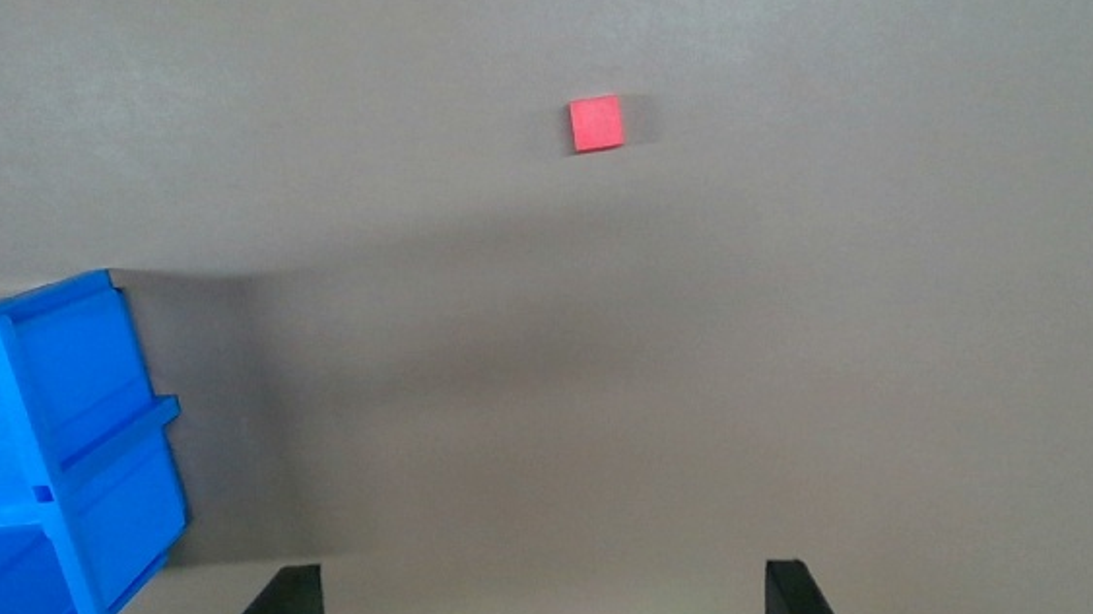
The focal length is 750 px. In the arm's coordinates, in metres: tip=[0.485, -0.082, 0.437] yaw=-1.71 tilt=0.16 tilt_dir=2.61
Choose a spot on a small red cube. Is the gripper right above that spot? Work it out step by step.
Small red cube: pixel (596, 115)
Where the gripper would land: (609, 231)
Error right in the image ≈ -0.007 m
Error up in the image ≈ 0.089 m
Image right, in the arm's axes = (cos(yaw), sin(yaw)) = (cos(-1.71), sin(-1.71)) = (-0.139, -0.990)
Image up, in the arm's axes = (-sin(yaw), cos(yaw)) = (0.990, -0.139)
Move = error right · image right + error up · image up = -0.007 · (-0.139, -0.990) + 0.089 · (0.990, -0.139) = (0.089, -0.005) m
Target = tip + move = (0.485, -0.082) + (0.089, -0.005) = (0.574, -0.087) m
Distance to move = √(0.089² + (-0.005)²) = 0.089 m
Lined up (within 0.02 m)? 0.089 ≥ 0.02, so no
